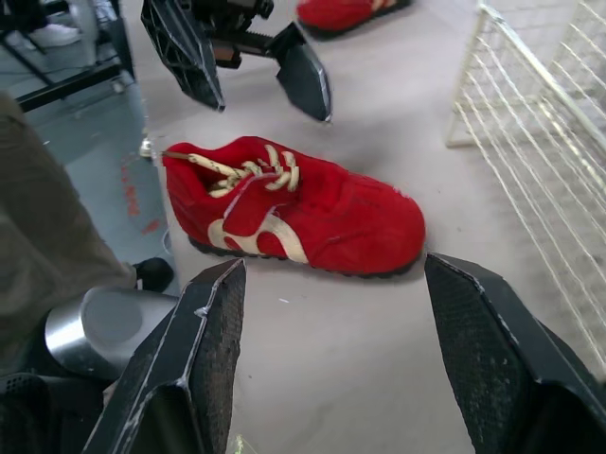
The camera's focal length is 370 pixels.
In camera coordinates, the surface at (567, 326) has a depth of 197 millimetres.
In camera coordinates, the surface at (150, 116) has a depth of 337 millimetres.
In camera coordinates, the surface at (136, 55) has a depth of 393 millimetres.
In camera coordinates, the surface at (383, 238) has a depth of 215 millimetres.
In camera coordinates, the surface at (57, 323) has a depth of 308 millimetres.
In camera coordinates, the surface at (430, 145) has a depth of 284 millimetres.
Measured from the camera, the surface at (585, 171) is 251 millimetres away.
The segment joining the surface at (567, 326) and the surface at (136, 55) has a length of 447 millimetres.
